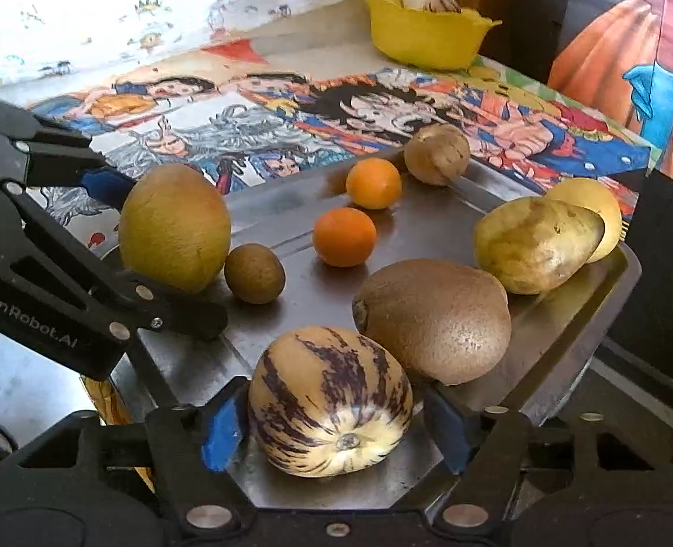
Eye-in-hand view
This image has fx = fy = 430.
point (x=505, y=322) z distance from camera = 6.3 inches
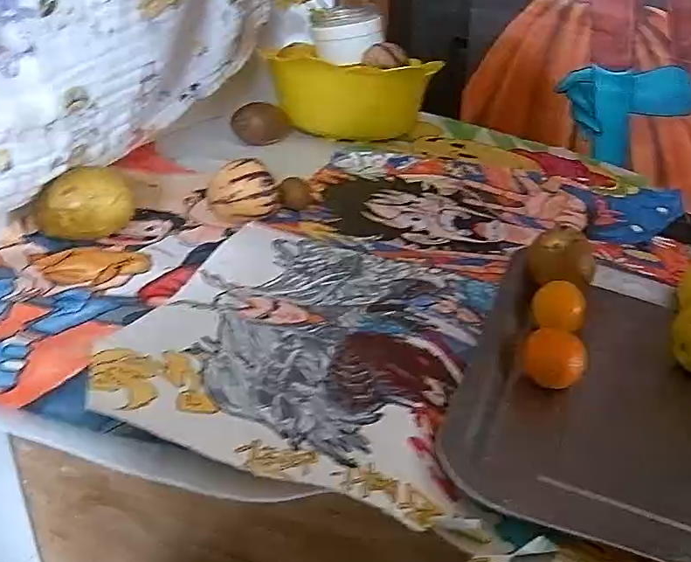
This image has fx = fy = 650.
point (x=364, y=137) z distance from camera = 29.1 inches
